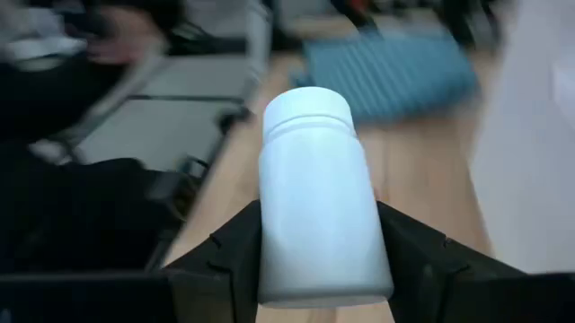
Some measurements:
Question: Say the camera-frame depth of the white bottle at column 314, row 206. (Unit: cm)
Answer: 8.3

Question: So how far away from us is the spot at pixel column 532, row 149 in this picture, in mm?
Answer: 210

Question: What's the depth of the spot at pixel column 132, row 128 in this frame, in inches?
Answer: 79.3

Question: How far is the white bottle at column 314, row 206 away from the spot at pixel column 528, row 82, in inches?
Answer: 8.9

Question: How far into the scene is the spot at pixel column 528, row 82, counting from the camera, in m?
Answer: 0.212

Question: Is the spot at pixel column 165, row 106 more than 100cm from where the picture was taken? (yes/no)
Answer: Yes.

